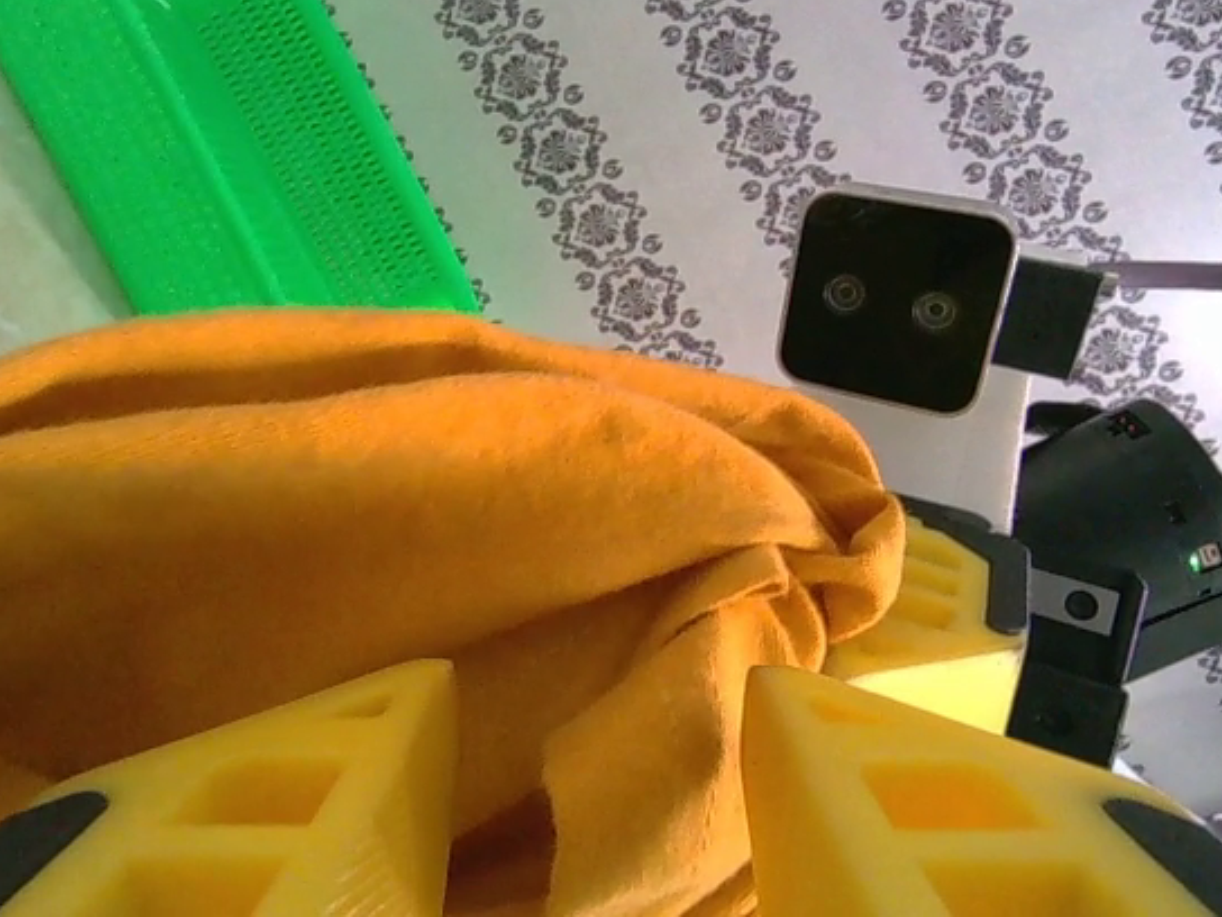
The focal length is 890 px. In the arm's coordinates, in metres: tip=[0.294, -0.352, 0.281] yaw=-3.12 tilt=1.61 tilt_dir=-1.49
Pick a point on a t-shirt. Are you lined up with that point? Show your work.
T-shirt: pixel (632, 738)
Where the gripper would land, going straight down: (601, 707)
Error right in the image ≈ 0.002 m
Error up in the image ≈ -0.003 m
Image right, in the arm's axes = (cos(yaw), sin(yaw)) = (cos(-3.12), sin(-3.12)) = (-1.000, -0.022)
Image up, in the arm's axes = (-sin(yaw), cos(yaw)) = (0.022, -1.000)
Move = error right * image right + error up * image up = 0.002 * (-1.000, -0.022) + (-0.003) * (0.022, -1.000) = (-0.002, 0.003) m
Goal = tip + move = (0.294, -0.352) + (-0.002, 0.003) = (0.292, -0.349) m
Length of the move = sqrt((-0.002)^2 + 0.003^2) = 0.004 m
Lined up (within 0.02 m)? 0.004 < 0.02, so yes
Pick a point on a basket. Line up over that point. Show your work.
Basket: pixel (183, 109)
Where the gripper would land, going straight down: (601, 707)
Error right in the image ≈ -0.125 m
Error up in the image ≈ 0.343 m
Image right, in the arm's axes = (cos(yaw), sin(yaw)) = (cos(-3.12), sin(-3.12)) = (-1.000, -0.022)
Image up, in the arm's axes = (-sin(yaw), cos(yaw)) = (0.022, -1.000)
Move = error right * image right + error up * image up = -0.125 * (-1.000, -0.022) + 0.343 * (0.022, -1.000) = (0.133, -0.340) m
Goal = tip + move = (0.294, -0.352) + (0.133, -0.340) = (0.427, -0.692) m
Length of the move = sqrt(0.133^2 + (-0.340)^2) = 0.365 m
Lined up before the move (within 0.02 m)? 0.365 >= 0.02, so no
